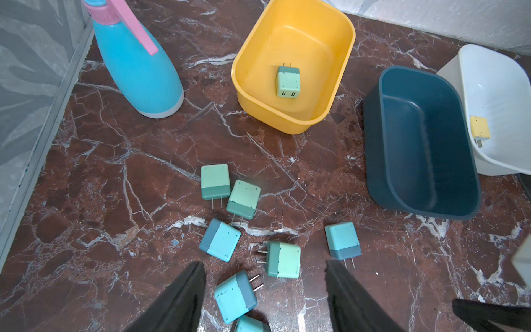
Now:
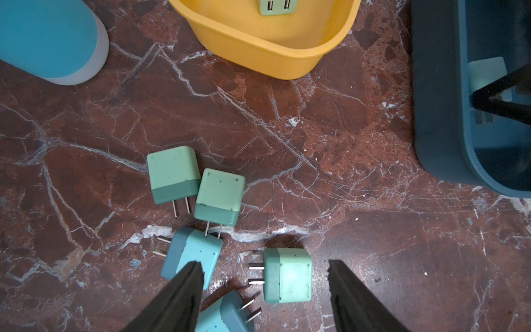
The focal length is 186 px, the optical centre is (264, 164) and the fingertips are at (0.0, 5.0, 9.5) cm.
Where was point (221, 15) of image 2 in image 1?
[254, 93]
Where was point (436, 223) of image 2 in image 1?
[382, 238]
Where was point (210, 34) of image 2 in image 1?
[248, 102]
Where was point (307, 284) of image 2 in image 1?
[296, 265]
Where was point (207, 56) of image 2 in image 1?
[242, 113]
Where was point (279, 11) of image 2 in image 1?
[288, 96]
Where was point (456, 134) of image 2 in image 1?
[384, 175]
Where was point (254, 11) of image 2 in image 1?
[273, 94]
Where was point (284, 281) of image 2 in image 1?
[281, 260]
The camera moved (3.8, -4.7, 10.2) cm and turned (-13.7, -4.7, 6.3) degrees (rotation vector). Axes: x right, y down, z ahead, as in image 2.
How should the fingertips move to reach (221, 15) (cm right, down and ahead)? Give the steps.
Match in image 1: (254, 93)
Lens distortion: small
With the camera's turn undone = (254, 93) rotated by (13.7, 4.7, -6.3) degrees = (258, 37)
Parallax in x = 258 - 221 = 37 px
Pixels from centre = 258 - 264 = -6 px
Depth = (focal length × move right - pixels from centre × move ahead) / parallax = (186 × 3.8 - (-6) × 10.2) / 37 = (706.8 - (-61.2)) / 37 = 768 / 37 = 20.8 cm
Right of the camera ≈ -4.8 cm
Down from the camera ≈ -15.6 cm
Offset = (right, down, depth) - fingertips = (-4.8, -15.6, 20.8) - (0.0, 5.0, 9.5) = (-4.8, -20.6, 11.3) cm
Between the fingers? no
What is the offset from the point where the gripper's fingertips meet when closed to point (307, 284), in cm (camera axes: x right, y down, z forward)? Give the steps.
Match in image 1: (296, 265)
Lens distortion: small
With the camera's turn undone = (296, 265) rotated by (13.7, 4.7, -6.3) degrees = (316, 210)
Parallax in y = 210 - 284 = -74 px
Pixels from centre = 210 - 164 = 46 px
Depth = (focal length × move down - pixels from centre × move ahead) / parallax = (186 × (-4.7) - 46 × 10.2) / (-74) = (-874.2 - 469.2) / (-74) = -1343.4 / (-74) = 18.2 cm
Right of the camera ≈ 4.2 cm
Down from the camera ≈ 11.0 cm
Offset = (right, down, depth) - fingertips = (4.2, 11.0, 18.2) - (0.0, 5.0, 9.5) = (4.2, 6.0, 8.7) cm
Between the fingers? no
